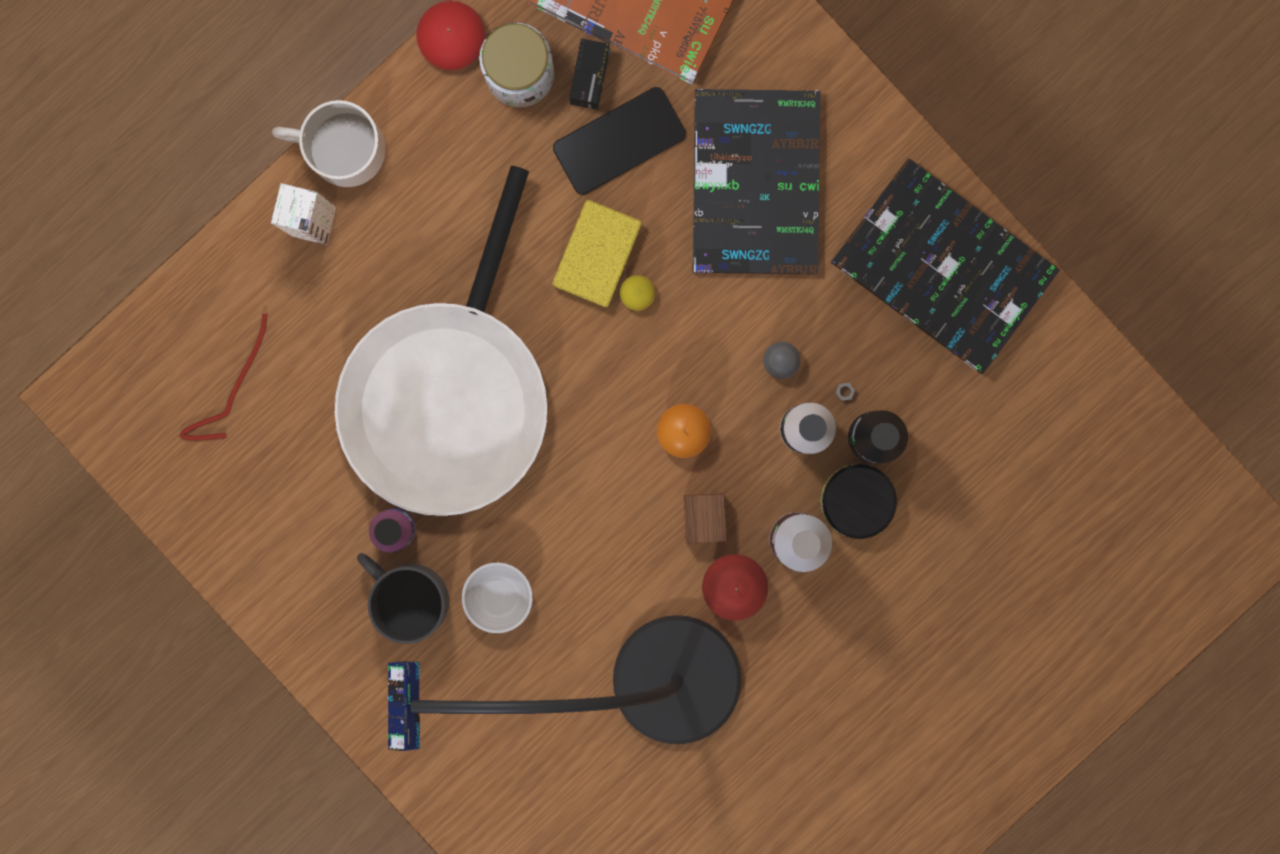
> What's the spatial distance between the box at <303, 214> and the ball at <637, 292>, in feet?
My estimate is 1.3ft.
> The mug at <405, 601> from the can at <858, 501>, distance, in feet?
~1.7ft
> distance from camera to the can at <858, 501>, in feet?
11.0ft.
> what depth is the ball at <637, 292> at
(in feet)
The camera is 11.0ft from the ball at <637, 292>.
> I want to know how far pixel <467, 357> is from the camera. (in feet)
Somewhere near 11.1ft.
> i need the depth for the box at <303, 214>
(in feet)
I'd estimate 10.5ft.
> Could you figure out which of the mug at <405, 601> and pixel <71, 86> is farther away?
That's pixel <71, 86>.
